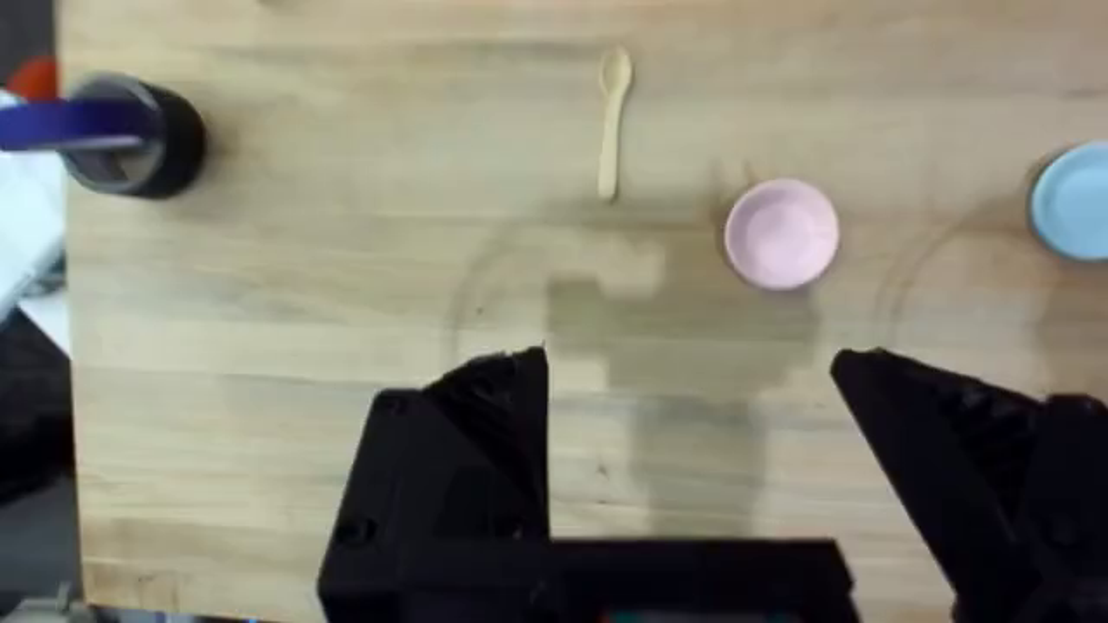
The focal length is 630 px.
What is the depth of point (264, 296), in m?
0.528
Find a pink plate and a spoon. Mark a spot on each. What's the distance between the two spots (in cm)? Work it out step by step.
Pink plate: at (779, 234), depth ≈ 46.2 cm
Spoon: at (610, 122), depth ≈ 47.8 cm
Difference across the image ≈ 15.1 cm
Depth difference = 47.8 − 46.2 = 1.6 cm
Distance = √(difference across the image² + depth difference²) = √(15.1² + 1.6²) = 15.2 cm
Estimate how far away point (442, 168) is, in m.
0.498
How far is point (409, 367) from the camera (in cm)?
51.6
